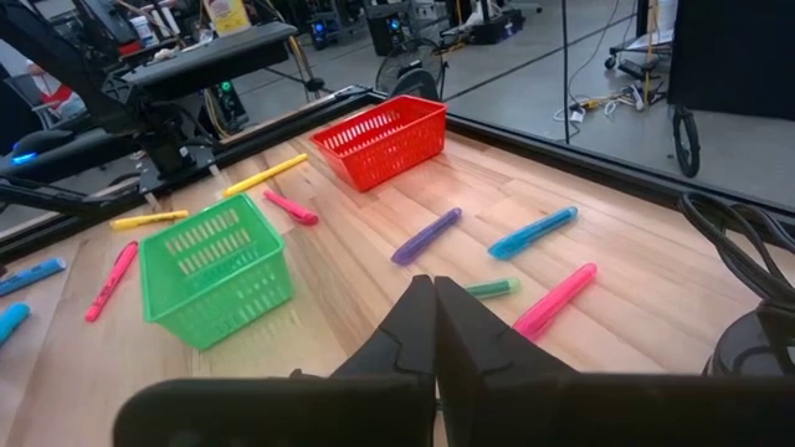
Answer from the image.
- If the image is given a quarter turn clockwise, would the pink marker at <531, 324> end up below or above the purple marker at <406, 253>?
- Below.
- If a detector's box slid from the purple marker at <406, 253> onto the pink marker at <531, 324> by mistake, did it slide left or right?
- Right.
